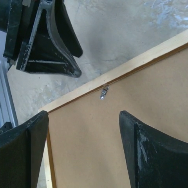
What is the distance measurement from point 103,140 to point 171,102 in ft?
0.33

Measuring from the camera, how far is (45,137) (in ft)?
0.44

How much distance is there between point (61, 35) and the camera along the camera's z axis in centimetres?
23.6

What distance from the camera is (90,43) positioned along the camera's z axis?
29.2cm

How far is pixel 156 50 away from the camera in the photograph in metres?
0.20

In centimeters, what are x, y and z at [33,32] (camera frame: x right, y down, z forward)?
(-5.9, -6.0, 16.4)

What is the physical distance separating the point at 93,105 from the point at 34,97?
0.17 meters

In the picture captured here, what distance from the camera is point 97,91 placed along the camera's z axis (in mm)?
255

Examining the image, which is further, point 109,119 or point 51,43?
point 109,119

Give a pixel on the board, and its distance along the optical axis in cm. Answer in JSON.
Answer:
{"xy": [171, 98], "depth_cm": 19.4}

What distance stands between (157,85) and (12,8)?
17.1 cm

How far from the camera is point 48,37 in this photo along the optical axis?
0.18 m

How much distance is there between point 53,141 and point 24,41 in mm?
187

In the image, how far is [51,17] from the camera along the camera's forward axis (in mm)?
156

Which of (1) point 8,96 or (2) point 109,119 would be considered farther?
(1) point 8,96

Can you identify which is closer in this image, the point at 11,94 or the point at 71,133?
the point at 71,133

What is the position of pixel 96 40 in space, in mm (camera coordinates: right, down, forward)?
(4, -89, 285)

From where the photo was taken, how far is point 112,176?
22.1 cm
